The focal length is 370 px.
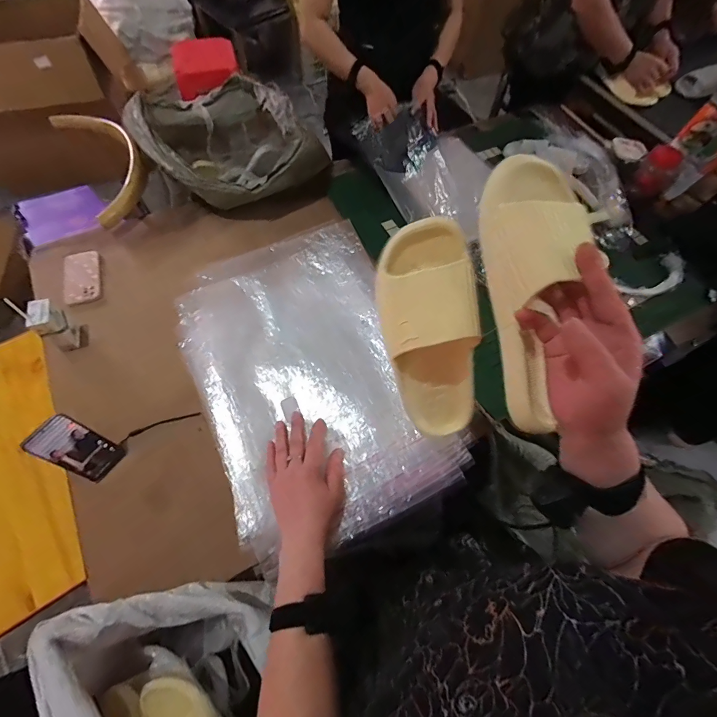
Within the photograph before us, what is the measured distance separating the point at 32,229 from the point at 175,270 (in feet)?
2.02

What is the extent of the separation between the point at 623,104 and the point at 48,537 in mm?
2190

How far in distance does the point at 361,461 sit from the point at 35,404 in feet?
2.62

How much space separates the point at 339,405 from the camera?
557mm

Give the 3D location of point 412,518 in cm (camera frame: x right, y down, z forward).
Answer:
(7.5, 21.9, 50.6)

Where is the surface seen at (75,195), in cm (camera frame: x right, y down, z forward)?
(-99.6, -57.4, 129.6)

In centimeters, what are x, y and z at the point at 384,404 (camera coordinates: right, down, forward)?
(3.9, 7.0, 56.2)

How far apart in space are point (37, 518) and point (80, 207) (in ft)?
3.45

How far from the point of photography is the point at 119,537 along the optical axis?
679 mm

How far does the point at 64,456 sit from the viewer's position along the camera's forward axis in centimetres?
65.3

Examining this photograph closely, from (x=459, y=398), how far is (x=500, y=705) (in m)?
0.28

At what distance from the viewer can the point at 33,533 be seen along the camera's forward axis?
70.4cm

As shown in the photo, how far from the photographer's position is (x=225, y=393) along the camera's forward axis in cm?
54.5

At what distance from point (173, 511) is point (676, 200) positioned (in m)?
1.81

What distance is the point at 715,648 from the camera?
0.647 ft

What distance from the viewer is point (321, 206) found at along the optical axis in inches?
45.78

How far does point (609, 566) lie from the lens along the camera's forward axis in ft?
1.22

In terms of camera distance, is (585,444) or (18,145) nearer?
(585,444)

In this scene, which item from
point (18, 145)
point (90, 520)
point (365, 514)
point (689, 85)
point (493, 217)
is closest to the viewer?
point (493, 217)

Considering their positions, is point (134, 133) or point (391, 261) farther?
point (134, 133)

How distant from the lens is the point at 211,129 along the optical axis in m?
1.27

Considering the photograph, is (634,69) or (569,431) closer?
(569,431)

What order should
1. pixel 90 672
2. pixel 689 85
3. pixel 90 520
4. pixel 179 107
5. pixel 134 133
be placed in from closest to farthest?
pixel 90 672, pixel 90 520, pixel 134 133, pixel 179 107, pixel 689 85
